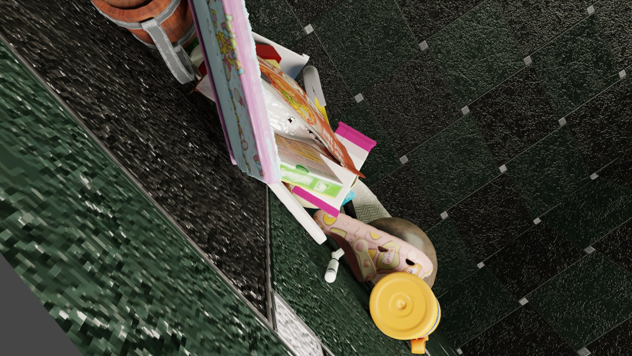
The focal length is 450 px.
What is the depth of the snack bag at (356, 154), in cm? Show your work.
Opposite edges: (361, 132), (310, 208)
Physical size parallel to the image plane ~ 13.3 cm
Apparent size = sqrt((361 - 310)**2 + (208 - 132)**2) = 92 px
Distance = focal length * physical size / apparent size = 450 * 13.3 / 92 = 65.1 cm
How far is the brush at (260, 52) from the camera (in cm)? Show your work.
Opposite edges: (197, 67), (280, 56)
Physical size parallel to the image plane ~ 13.3 cm
Apparent size = sqrt((280 - 197)**2 + (67 - 56)**2) = 84 px
Distance = focal length * physical size / apparent size = 450 * 13.3 / 84 = 71.2 cm
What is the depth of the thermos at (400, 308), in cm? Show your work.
Opposite edges: (374, 286), (435, 329)
Physical size parallel to the image plane ~ 10.2 cm
Apparent size = sqrt((435 - 374)**2 + (329 - 286)**2) = 75 px
Distance = focal length * physical size / apparent size = 450 * 10.2 / 75 = 61.2 cm
